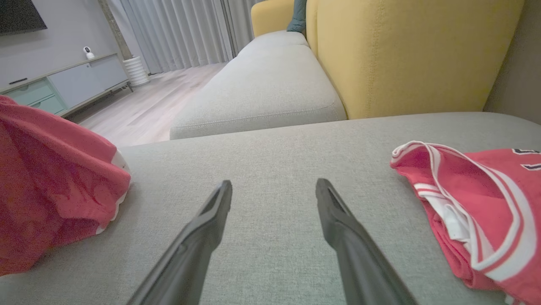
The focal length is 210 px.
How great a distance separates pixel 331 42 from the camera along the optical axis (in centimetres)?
82.4

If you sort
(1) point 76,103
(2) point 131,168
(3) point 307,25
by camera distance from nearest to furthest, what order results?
(2) point 131,168 → (3) point 307,25 → (1) point 76,103

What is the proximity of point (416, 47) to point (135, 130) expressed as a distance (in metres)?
1.83

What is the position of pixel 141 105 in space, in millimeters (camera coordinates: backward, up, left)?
(-2183, 684, 1378)

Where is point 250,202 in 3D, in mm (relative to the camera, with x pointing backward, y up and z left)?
(-263, -41, 26)

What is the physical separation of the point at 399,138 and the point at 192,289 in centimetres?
36.3

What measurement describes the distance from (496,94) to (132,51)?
13.795 ft

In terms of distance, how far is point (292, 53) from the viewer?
1.15 meters

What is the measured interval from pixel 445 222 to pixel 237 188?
0.23 metres

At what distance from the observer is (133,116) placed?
6.348 ft

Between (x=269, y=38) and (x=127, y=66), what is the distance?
215.7cm

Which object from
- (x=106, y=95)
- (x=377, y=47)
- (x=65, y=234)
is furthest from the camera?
(x=106, y=95)

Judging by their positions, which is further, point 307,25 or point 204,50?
point 204,50

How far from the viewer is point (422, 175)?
0.22m

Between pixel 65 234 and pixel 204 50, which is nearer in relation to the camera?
pixel 65 234

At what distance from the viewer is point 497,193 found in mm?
185

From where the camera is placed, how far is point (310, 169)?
295 millimetres

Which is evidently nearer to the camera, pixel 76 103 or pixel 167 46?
pixel 76 103

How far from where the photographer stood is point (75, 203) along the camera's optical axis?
0.24 metres

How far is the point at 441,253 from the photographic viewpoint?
182mm

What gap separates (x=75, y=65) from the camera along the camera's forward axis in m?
2.03

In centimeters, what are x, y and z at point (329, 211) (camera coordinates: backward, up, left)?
(-8.8, -1.8, -2.5)

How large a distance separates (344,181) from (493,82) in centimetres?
50.5
